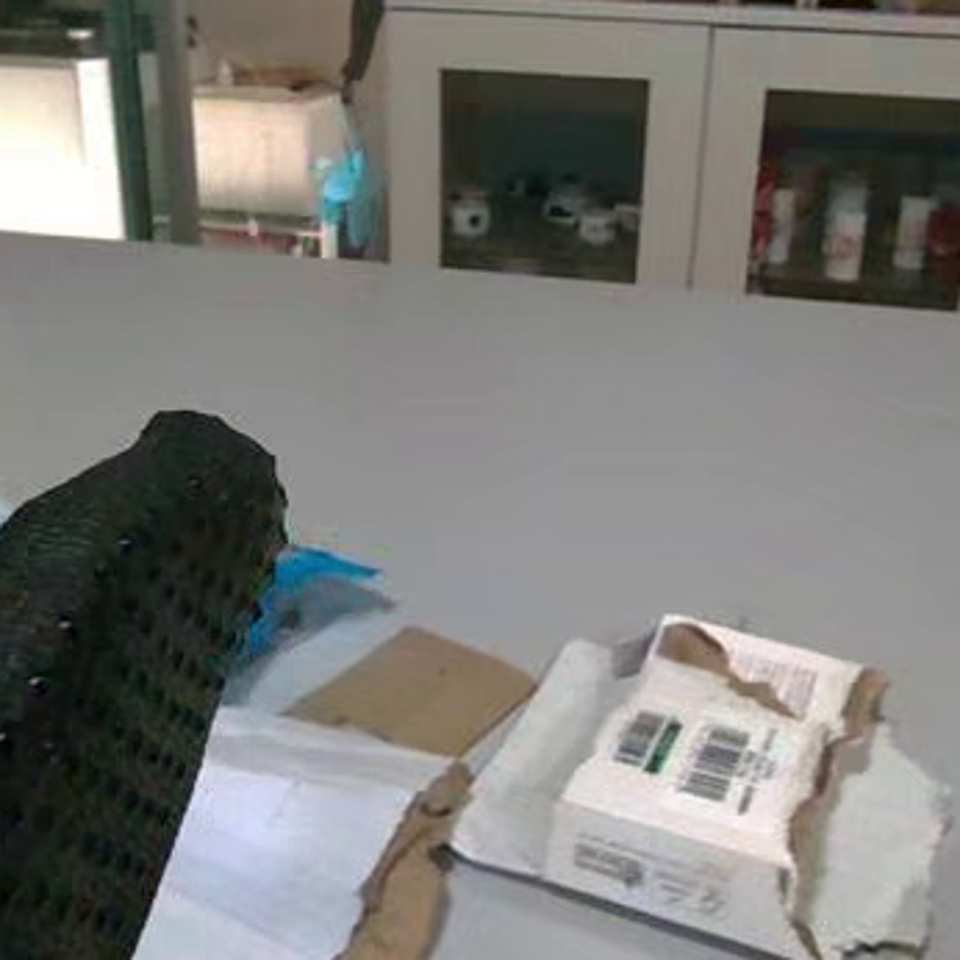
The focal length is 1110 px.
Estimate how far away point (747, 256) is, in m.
1.174
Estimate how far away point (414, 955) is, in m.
0.242
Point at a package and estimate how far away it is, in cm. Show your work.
Location: (706, 778)
Edge pixels: (521, 716), (933, 848)
Apparent size = √((933 - 521)² + (848 - 716)²) = 433 px
Real size ≈ 11.8 cm
Distance from the camera = focal length × real size / apparent size = 1110 × 11.8 / 433 = 30.2 cm
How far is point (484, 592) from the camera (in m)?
0.392
